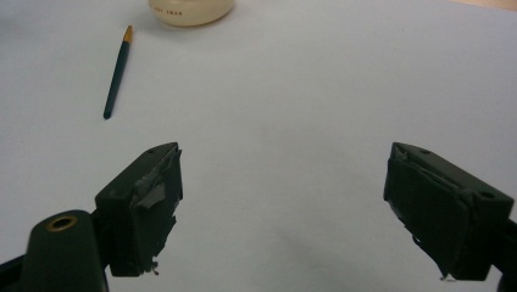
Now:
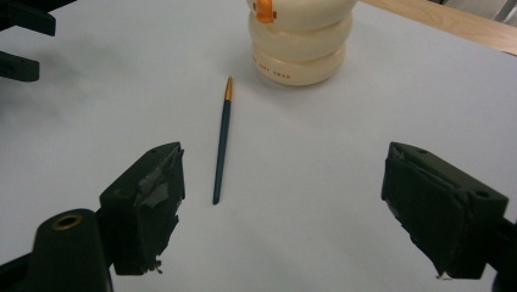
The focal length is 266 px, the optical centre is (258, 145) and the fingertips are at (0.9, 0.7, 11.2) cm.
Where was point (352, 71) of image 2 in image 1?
[253, 4]
